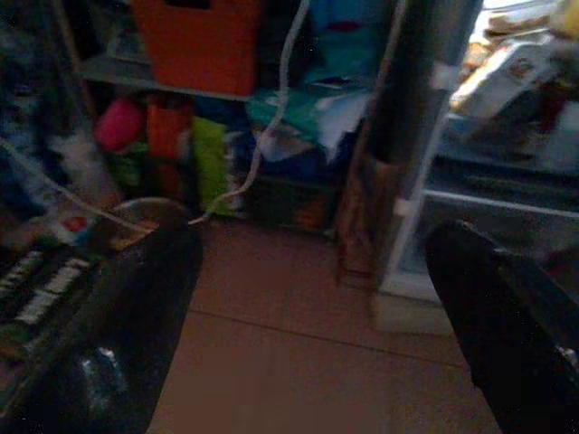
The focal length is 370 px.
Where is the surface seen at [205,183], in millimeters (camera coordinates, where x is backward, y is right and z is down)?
(-1046, -249, -89)

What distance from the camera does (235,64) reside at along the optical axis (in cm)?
77.8

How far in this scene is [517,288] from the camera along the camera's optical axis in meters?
0.066

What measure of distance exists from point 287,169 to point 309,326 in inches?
15.74

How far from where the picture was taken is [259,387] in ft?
2.662

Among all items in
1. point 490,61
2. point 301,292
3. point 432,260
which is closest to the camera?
point 432,260

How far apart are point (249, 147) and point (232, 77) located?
0.190 meters

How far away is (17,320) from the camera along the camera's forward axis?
2.333 feet

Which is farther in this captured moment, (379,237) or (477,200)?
(379,237)

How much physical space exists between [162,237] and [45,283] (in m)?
0.858

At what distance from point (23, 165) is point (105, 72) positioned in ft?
1.090

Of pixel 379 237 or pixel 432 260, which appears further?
pixel 379 237

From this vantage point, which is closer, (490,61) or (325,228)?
(490,61)

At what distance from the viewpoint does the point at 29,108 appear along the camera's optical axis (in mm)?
968

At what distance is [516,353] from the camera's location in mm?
64

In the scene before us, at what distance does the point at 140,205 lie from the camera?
1.057m

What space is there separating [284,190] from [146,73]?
449 millimetres

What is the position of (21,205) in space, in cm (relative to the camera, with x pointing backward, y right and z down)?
(-98.9, -73.4, -2.6)

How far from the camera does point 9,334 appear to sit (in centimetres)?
69.3

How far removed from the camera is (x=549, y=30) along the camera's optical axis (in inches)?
26.17

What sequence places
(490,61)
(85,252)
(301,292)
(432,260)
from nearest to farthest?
(432,260) → (490,61) → (85,252) → (301,292)

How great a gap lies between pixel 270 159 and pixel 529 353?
89.6 centimetres

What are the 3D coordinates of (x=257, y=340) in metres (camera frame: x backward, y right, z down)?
(-0.884, -0.088, 0.298)
